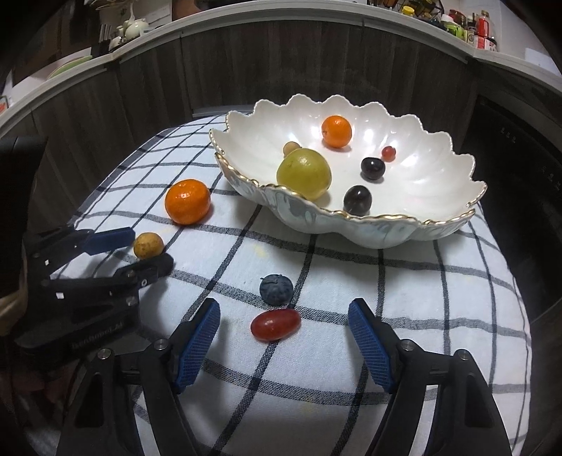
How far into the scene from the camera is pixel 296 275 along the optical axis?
0.517ft

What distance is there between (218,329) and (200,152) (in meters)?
0.264

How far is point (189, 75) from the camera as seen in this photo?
0.547 metres

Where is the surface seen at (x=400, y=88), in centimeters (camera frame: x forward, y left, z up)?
(47.4, -36.1, 47.5)

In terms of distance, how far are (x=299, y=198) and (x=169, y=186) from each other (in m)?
0.199

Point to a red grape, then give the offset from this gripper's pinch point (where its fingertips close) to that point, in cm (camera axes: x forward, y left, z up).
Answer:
(275,324), offset (-1.0, 0.6, -1.2)

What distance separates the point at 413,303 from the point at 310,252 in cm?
9.1

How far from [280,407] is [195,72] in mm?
873

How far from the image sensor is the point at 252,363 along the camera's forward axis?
11.5 centimetres

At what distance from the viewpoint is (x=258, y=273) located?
0.159 m

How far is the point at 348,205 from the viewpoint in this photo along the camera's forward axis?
0.181 m

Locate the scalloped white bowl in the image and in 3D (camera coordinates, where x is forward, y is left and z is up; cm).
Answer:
(316,218), at (12.3, -1.9, 1.4)

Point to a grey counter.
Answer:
(472, 50)

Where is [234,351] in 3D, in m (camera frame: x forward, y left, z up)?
(0.119, 0.030, -0.068)

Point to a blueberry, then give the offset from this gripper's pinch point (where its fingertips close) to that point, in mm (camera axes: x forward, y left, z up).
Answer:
[275, 289], offset (7, 6, 6)

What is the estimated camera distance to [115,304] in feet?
0.274

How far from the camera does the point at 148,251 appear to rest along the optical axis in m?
0.153

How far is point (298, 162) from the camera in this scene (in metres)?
0.171

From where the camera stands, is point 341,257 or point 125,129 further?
point 125,129

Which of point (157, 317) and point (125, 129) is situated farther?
point (125, 129)

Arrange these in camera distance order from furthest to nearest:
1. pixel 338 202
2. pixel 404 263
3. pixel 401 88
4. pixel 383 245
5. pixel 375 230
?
pixel 401 88 > pixel 338 202 > pixel 404 263 > pixel 383 245 > pixel 375 230
